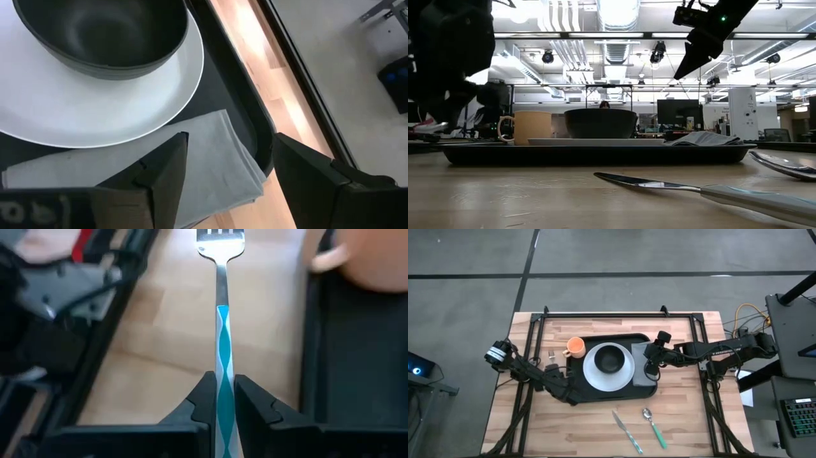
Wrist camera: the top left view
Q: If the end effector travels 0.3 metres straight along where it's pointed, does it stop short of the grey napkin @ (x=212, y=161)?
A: No
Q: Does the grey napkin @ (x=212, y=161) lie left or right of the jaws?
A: Left
